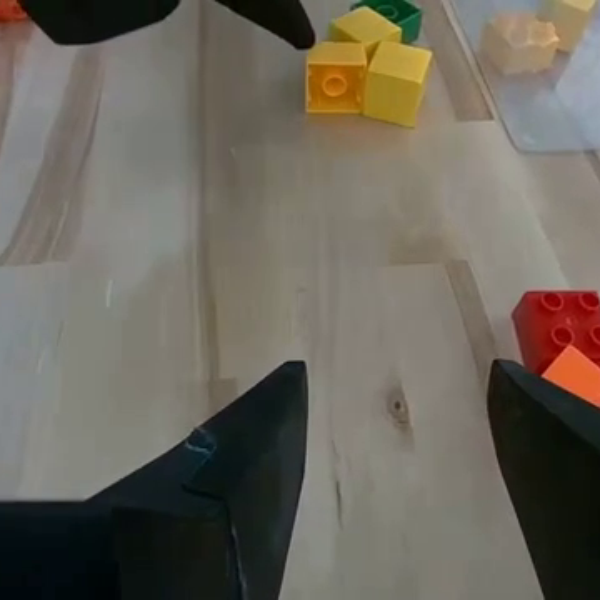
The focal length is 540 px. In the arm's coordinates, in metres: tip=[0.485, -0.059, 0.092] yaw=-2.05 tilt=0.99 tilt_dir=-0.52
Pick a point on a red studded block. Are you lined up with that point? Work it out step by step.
Red studded block: pixel (559, 317)
Where the gripper would land if it went straight down: (370, 517)
Offset right in the picture: about 0.074 m
Offset up in the picture: about 0.072 m
Picture right, in the arm's axes = (cos(yaw), sin(yaw)) = (cos(-2.05), sin(-2.05)) = (-0.461, -0.887)
Picture up, in the arm's axes = (-sin(yaw), cos(yaw)) = (0.887, -0.461)
Move = offset right * picture right + offset up * picture up = 0.074 * (-0.461, -0.887) + 0.072 * (0.887, -0.461) = (0.030, -0.099) m
New position = tip + move = (0.485, -0.059) + (0.030, -0.099) = (0.515, -0.158) m
Distance to move = sqrt(0.030^2 + (-0.099)^2) = 0.103 m
Lined up (within 0.02 m)? 0.103 >= 0.02, so no
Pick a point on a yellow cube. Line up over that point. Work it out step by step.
Yellow cube: pixel (364, 25)
Where the gripper would land if it went straight down: (370, 517)
Offset right in the picture: about -0.004 m
Offset up in the picture: about 0.251 m
Picture right, in the arm's axes = (cos(yaw), sin(yaw)) = (cos(-2.05), sin(-2.05)) = (-0.461, -0.887)
Picture up, in the arm's axes = (-sin(yaw), cos(yaw)) = (0.887, -0.461)
Move = offset right * picture right + offset up * picture up = -0.004 * (-0.461, -0.887) + 0.251 * (0.887, -0.461) = (0.224, -0.112) m
New position = tip + move = (0.485, -0.059) + (0.224, -0.112) = (0.709, -0.171) m
Distance to move = sqrt(0.224^2 + (-0.112)^2) = 0.250 m
Lined up already (within 0.02 m)? 0.250 >= 0.02, so no
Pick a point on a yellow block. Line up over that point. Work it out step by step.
Yellow block: pixel (400, 60)
Where the gripper would land if it went straight down: (370, 517)
Offset right in the picture: about 0.015 m
Offset up in the picture: about 0.223 m
Picture right, in the arm's axes = (cos(yaw), sin(yaw)) = (cos(-2.05), sin(-2.05)) = (-0.461, -0.887)
Picture up, in the arm's axes = (-sin(yaw), cos(yaw)) = (0.887, -0.461)
Move = offset right * picture right + offset up * picture up = 0.015 * (-0.461, -0.887) + 0.223 * (0.887, -0.461) = (0.191, -0.116) m
New position = tip + move = (0.485, -0.059) + (0.191, -0.116) = (0.676, -0.175) m
Distance to move = sqrt(0.191^2 + (-0.116)^2) = 0.223 m
Lined up already (within 0.02 m)? 0.223 >= 0.02, so no
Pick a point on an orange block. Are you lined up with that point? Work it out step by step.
Orange block: pixel (574, 374)
Where the gripper would land if it went straight down: (370, 517)
Offset right in the picture: about 0.070 m
Offset up in the picture: about 0.042 m
Picture right, in the arm's axes = (cos(yaw), sin(yaw)) = (cos(-2.05), sin(-2.05)) = (-0.461, -0.887)
Picture up, in the arm's axes = (-sin(yaw), cos(yaw)) = (0.887, -0.461)
Move = offset right * picture right + offset up * picture up = 0.070 * (-0.461, -0.887) + 0.042 * (0.887, -0.461) = (0.005, -0.081) m
New position = tip + move = (0.485, -0.059) + (0.005, -0.081) = (0.490, -0.140) m
Distance to move = sqrt(0.005^2 + (-0.081)^2) = 0.081 m
Lined up (within 0.02 m)? 0.081 >= 0.02, so no
